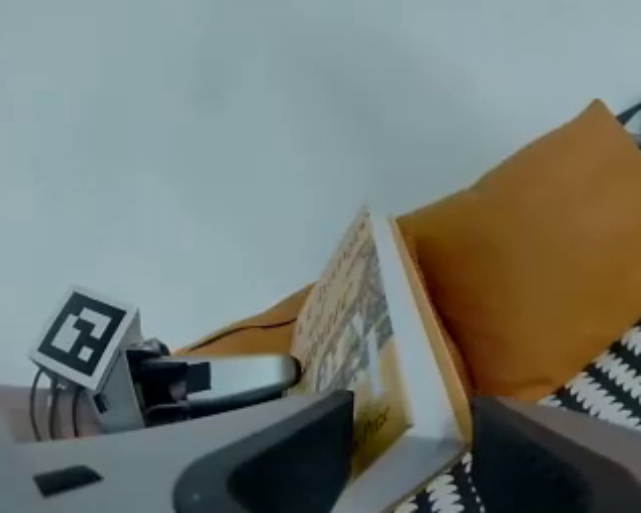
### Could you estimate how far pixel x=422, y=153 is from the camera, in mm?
The depth of pixel x=422, y=153 is 528 millimetres.

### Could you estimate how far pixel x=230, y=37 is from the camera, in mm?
The depth of pixel x=230, y=37 is 518 millimetres.

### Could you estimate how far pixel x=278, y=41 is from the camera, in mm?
The depth of pixel x=278, y=41 is 511 millimetres.

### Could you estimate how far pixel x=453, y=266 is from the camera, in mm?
The depth of pixel x=453, y=266 is 411 millimetres.

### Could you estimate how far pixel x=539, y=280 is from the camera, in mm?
The depth of pixel x=539, y=280 is 361 millimetres.

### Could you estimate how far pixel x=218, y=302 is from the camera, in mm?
The depth of pixel x=218, y=302 is 661 millimetres.

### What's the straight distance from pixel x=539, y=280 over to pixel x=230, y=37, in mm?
Measured point to point, pixel x=539, y=280 and pixel x=230, y=37 are 692 millimetres apart.

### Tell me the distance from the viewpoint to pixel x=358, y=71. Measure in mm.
In this image, the depth of pixel x=358, y=71 is roughly 507 millimetres.

